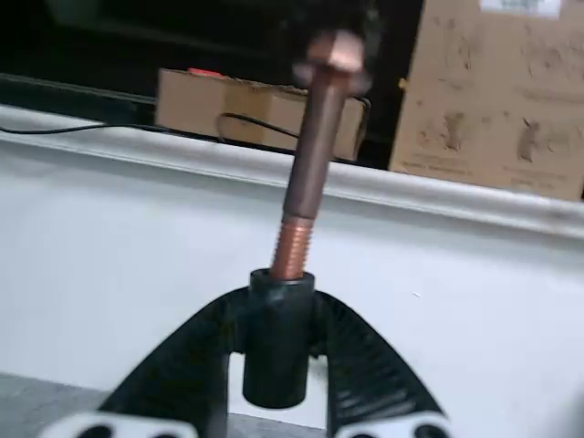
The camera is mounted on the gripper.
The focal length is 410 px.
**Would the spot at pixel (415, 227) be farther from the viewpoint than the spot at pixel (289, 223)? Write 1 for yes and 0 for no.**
1

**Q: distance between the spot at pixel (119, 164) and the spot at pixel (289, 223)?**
roughly 56.2 centimeters

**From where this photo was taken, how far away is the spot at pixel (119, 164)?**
roughly 60.2 centimeters

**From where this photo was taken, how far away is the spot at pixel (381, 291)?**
roughly 58.7 centimeters

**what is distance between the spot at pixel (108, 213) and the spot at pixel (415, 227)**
roughly 44.7 centimeters

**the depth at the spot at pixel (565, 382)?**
roughly 56.9 centimeters

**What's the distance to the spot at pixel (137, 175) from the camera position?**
roughly 60.0 centimeters

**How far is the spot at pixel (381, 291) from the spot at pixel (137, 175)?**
roughly 39.1 centimeters

